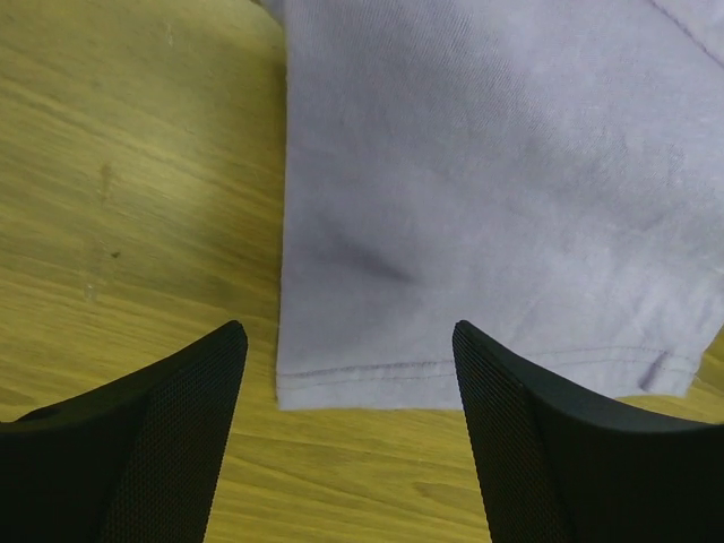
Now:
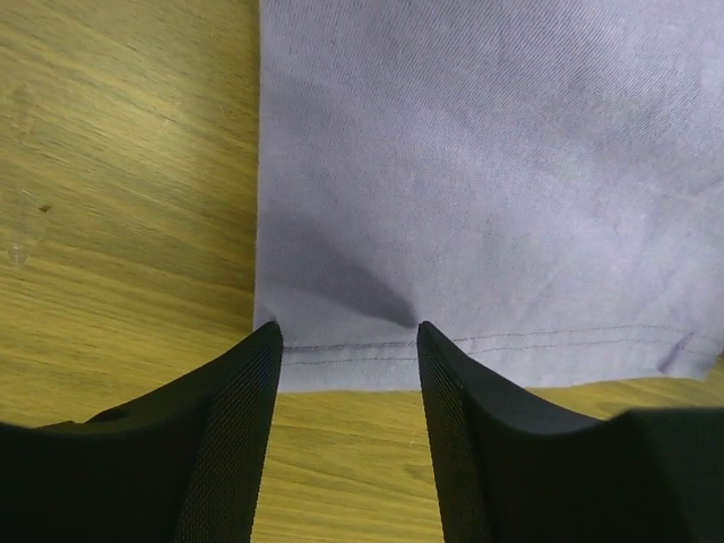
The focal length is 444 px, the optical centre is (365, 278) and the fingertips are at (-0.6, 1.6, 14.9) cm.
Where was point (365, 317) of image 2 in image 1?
[373, 341]
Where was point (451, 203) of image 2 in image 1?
[442, 242]
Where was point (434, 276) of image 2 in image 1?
[432, 305]
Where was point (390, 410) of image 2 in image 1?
[399, 428]
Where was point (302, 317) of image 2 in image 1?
[318, 342]
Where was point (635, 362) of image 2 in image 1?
[618, 381]
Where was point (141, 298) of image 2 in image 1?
[185, 327]
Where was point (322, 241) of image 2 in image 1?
[335, 276]
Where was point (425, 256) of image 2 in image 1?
[423, 288]
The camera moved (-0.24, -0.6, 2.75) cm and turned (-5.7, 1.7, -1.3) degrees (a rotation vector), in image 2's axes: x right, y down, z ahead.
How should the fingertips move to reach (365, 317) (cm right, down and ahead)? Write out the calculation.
Match in image 1: (373, 341)
Lens distortion: small
Without the rotation = (373, 341) rotated by (5.7, -1.7, 1.3) degrees = (359, 296)
Shift in y = 296 - 317 = -21 px
Pixels from centre = 296 - 278 = 18 px
Depth = (focal length · move down - pixels from centre · move ahead) / shift = (444 · (-0.6) - 18 · 2.75) / (-21) = (-266.4 - 49.5) / (-21) = -315.9 / (-21) = 15.0 cm
Right of the camera = (x - centre x) · depth / focal length = (365 - 365) · 15.0 / 444 = 0.0 cm
Down from the camera = (y - centre y) · depth / focal length = (317 - 278) · 15.0 / 444 = 1.3 cm
Offset = (right, down, depth) - fingertips = (0.0, 1.3, 15.0) - (-0.6, 1.6, 14.9) = (0.6, -0.3, 0.1) cm
Between the fingers? yes
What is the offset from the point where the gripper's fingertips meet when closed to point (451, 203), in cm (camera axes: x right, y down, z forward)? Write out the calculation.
Match in image 1: (442, 242)
Lens distortion: small
Without the rotation = (442, 242) rotated by (5.7, -1.7, 1.3) degrees = (431, 199)
Shift in x = 431 - 451 = -20 px
Pixels from centre = 431 - 365 = 66 px
Depth = (focal length · move right - pixels from centre · move ahead) / shift = (444 · (-0.24) - 66 · 2.75) / (-20) = (-106.56 - 181.5) / (-20) = -288.06 / (-20) = 14.4 cm
Right of the camera = (x - centre x) · depth / focal length = (451 - 365) · 14.4 / 444 = 2.8 cm
Down from the camera = (y - centre y) · depth / focal length = (203 - 278) · 14.4 / 444 = -2.4 cm
Offset = (right, down, depth) - fingertips = (2.8, -2.4, 14.4) - (-0.6, 1.6, 14.9) = (3.4, -4.0, -0.5) cm
Between the fingers? no
